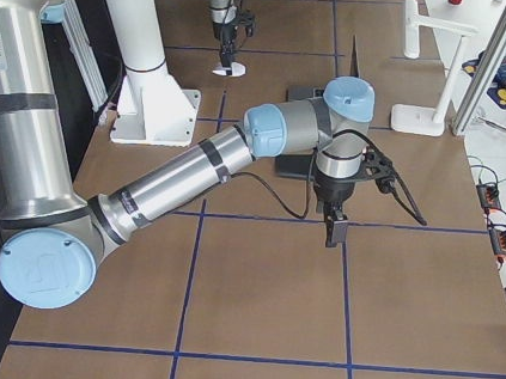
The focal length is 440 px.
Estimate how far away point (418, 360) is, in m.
1.016
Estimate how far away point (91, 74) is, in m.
1.336
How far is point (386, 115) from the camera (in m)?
1.494
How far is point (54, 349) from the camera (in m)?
1.030
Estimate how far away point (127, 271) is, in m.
1.147
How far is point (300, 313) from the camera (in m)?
1.082
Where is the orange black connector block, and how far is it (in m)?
(499, 222), 1.352 m
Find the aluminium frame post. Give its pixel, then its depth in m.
(459, 126), 1.411 m
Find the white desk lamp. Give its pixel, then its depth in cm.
(420, 120), 144.8 cm
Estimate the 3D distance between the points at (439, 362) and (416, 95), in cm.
97.1
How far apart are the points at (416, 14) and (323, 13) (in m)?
0.735
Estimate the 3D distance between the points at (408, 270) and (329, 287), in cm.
21.6
